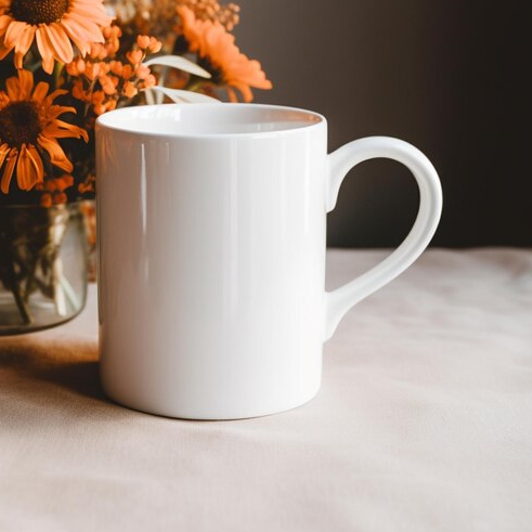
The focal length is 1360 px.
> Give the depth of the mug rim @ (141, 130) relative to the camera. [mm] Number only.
504
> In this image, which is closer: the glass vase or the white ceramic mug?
white ceramic mug
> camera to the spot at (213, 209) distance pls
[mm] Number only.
465
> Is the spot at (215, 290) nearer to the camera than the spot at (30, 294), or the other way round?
spot at (215, 290)
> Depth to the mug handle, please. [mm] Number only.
499
